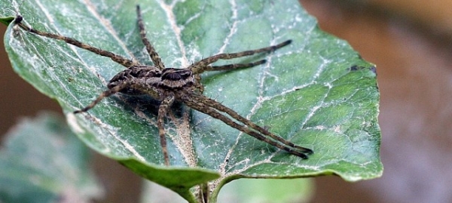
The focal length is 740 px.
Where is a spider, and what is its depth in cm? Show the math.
Pixel: (178, 87)
Edge pixels: (16, 28), (312, 152)
Size in pixels = √((312 - 16)² + (152 - 28)²) = 321 px
Physical size ≈ 5.8 cm
Depth = focal length · physical size / size in pixels = 740 · 5.8 / 321 = 13.4 cm
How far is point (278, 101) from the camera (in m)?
0.130
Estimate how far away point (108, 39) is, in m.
0.139
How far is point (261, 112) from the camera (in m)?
0.129
